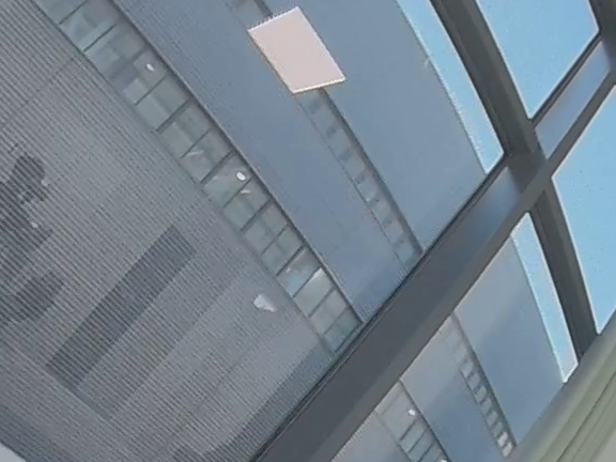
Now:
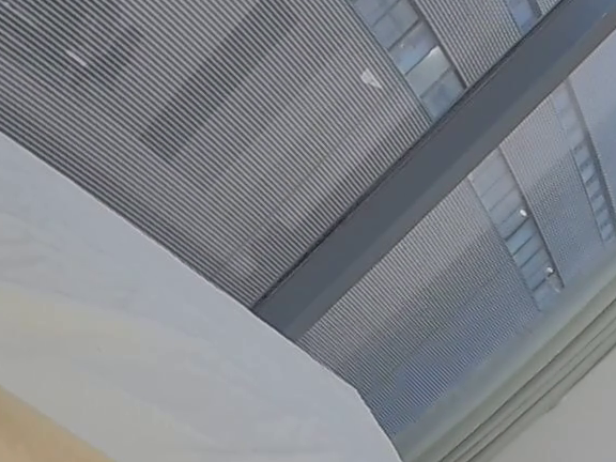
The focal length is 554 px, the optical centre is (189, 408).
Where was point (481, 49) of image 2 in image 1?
[372, 284]
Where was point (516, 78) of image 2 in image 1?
[416, 301]
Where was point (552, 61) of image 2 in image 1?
[449, 281]
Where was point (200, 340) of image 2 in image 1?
out of view
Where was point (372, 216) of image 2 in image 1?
[288, 450]
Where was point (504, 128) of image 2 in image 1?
[410, 351]
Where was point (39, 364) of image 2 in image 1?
out of view
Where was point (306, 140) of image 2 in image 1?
[218, 378]
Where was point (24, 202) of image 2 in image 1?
out of view
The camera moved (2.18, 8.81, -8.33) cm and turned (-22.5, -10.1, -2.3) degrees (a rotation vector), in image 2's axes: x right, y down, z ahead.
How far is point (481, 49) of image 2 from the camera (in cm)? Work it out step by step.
Match in image 1: (372, 284)
Lens distortion: too large to triangulate
Estimated depth ≈ 119.5 cm
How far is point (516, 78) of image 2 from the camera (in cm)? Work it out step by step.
Match in image 1: (416, 301)
Lens distortion: too large to triangulate
Estimated depth ≈ 118.2 cm
